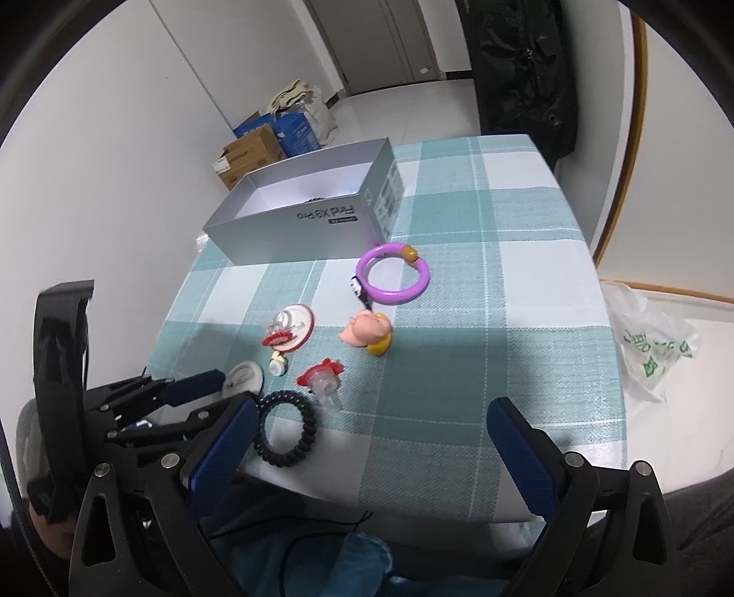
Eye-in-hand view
From the viewpoint of this photo, the point at (x=355, y=231) is twenty centimetres away.
The point at (x=226, y=228) and the point at (x=333, y=423) sit about twenty centimetres from each other.
The point at (x=226, y=228) is at a depth of twenty-three centimetres.
The depth of the point at (x=249, y=359) minus the depth of the point at (x=333, y=423) comes out to five centimetres.
From the viewpoint of this photo, the point at (x=147, y=335) is eighty centimetres away.
